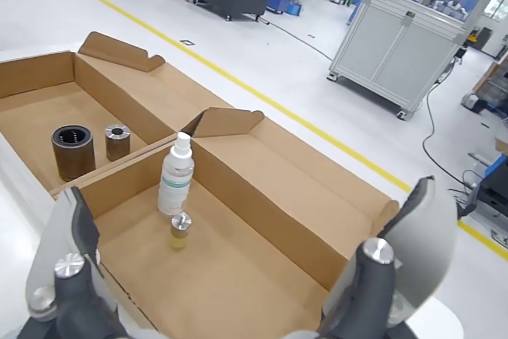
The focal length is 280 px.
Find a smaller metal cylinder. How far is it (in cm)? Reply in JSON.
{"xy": [116, 141], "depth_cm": 43.6}
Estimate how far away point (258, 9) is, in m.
3.950
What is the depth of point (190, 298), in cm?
34.2
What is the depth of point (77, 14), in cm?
240.0
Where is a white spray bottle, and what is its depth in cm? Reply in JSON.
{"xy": [176, 181], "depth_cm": 36.9}
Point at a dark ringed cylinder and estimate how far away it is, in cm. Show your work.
Pixel: (73, 151)
Endpoints: (55, 156), (93, 148)
Span in pixels = sqrt((93 - 55)^2 + (156 - 148)^2) = 39 px
Real span: about 5.0 cm
Depth = focal length * real span / span in pixels = 280 * 5.0 / 39 = 35.9 cm
